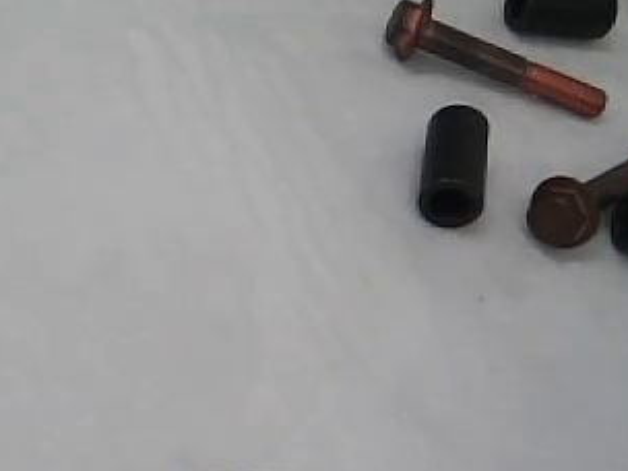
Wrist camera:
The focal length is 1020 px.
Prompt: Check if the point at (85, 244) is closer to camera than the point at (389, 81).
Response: Yep

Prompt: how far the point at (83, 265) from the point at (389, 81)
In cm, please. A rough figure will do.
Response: 13

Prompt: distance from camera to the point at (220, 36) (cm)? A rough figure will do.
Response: 31

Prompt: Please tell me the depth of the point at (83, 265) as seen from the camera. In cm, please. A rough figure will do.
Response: 24

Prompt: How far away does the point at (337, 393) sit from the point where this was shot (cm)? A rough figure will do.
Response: 24

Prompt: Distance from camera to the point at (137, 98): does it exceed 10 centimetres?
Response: Yep

